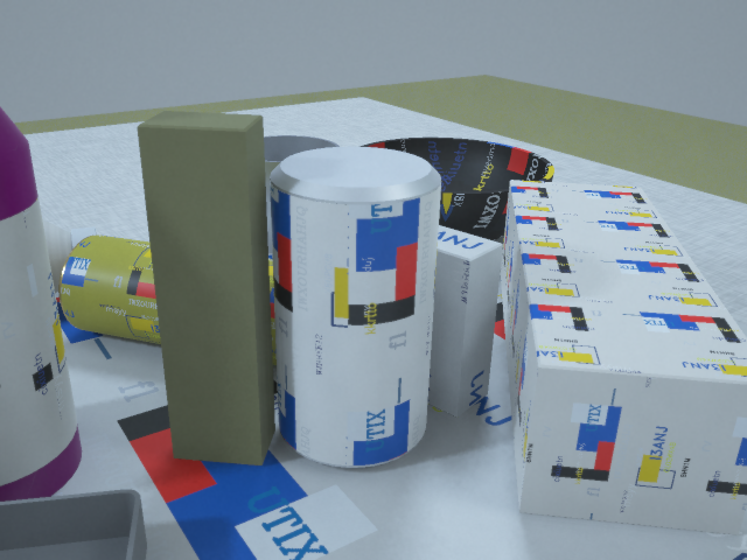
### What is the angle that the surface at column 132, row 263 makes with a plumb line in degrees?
around 59 degrees

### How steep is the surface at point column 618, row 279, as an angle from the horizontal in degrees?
around 0 degrees

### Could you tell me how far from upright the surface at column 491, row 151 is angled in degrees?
around 10 degrees

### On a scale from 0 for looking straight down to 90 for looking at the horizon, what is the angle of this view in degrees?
around 66 degrees

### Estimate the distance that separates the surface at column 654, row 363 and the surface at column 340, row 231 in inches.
around 5 inches

